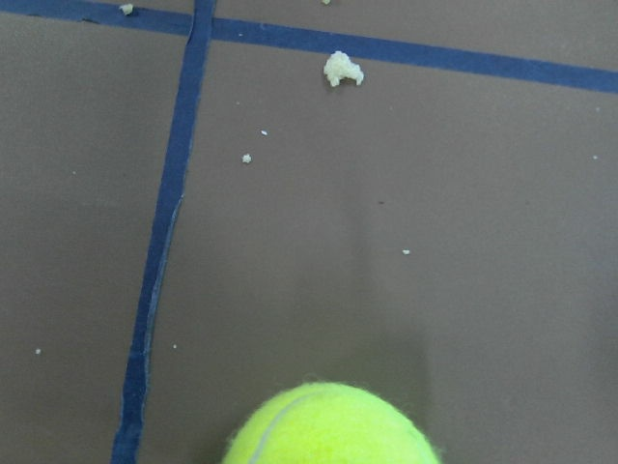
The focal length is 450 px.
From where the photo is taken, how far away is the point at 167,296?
0.582 ft

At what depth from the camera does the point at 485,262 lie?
0.181 metres

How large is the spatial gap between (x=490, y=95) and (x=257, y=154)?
0.333 feet

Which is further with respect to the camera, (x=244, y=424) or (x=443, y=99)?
(x=443, y=99)

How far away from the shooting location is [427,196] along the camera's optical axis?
7.25 inches

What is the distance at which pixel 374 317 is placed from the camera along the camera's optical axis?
0.177 metres

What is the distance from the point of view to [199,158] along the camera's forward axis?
185mm

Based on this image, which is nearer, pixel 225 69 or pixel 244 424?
pixel 244 424

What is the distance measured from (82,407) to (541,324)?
0.181 meters

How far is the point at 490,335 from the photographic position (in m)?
0.177

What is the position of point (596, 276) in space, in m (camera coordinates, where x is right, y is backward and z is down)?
(0.116, -0.181, 0.017)

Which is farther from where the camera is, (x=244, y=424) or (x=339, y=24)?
(x=339, y=24)

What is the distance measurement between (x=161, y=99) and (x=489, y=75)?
0.456 ft

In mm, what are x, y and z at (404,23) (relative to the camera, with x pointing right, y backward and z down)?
(41, -194, -91)

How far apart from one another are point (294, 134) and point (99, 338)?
11.2cm

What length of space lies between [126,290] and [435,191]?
130 mm

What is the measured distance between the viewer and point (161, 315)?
176 millimetres

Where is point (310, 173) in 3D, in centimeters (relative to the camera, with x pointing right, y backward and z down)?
(0.0, -18.5, -2.5)

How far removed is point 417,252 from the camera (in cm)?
18.1

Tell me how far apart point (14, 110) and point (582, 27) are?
0.246 m

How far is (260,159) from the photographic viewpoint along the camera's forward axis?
0.607 ft
